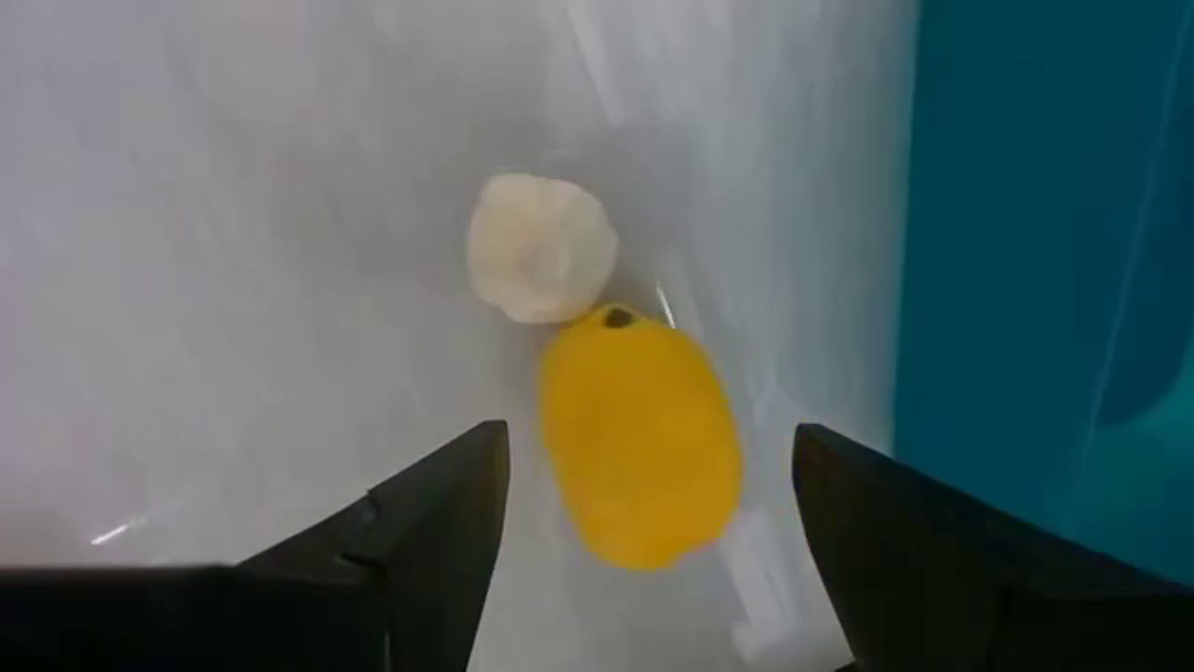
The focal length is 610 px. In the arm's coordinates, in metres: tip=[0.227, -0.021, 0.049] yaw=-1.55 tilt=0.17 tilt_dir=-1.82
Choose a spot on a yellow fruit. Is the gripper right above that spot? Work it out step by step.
Yellow fruit: pixel (638, 439)
Going straight down, the gripper lands at: (644, 409)
Gap right in the picture ≈ -0.001 m
Gap up in the picture ≈ -0.006 m
Picture right, in the arm's axes = (cos(yaw), sin(yaw)) = (cos(-1.55), sin(-1.55)) = (0.021, -1.000)
Picture up, in the arm's axes = (-sin(yaw), cos(yaw)) = (1.000, 0.021)
Move = gap right × picture right + gap up × picture up = -0.001 × (0.021, -1.000) + (-0.006) × (1.000, 0.021) = (-0.006, 0.001) m
New position = tip + move = (0.227, -0.021) + (-0.006, 0.001) = (0.221, -0.020) m
Length of the move = √((-0.006)² + 0.001²) = 0.006 m
Lined up (within 0.02 m)? 0.006 < 0.02, so yes
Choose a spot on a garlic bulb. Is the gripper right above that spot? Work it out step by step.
Garlic bulb: pixel (538, 247)
Going straight down, the gripper lands at: (644, 409)
Gap right in the picture ≈ -0.018 m
Gap up in the picture ≈ 0.028 m
Picture right, in the arm's axes = (cos(yaw), sin(yaw)) = (cos(-1.55), sin(-1.55)) = (0.021, -1.000)
Picture up, in the arm's axes = (-sin(yaw), cos(yaw)) = (1.000, 0.021)
Move = gap right × picture right + gap up × picture up = -0.018 × (0.021, -1.000) + 0.028 × (1.000, 0.021) = (0.028, 0.019) m
New position = tip + move = (0.227, -0.021) + (0.028, 0.019) = (0.255, -0.002) m
Length of the move = √(0.028² + 0.019²) = 0.034 m
Lined up (within 0.02 m)? 0.034 ≥ 0.02, so no
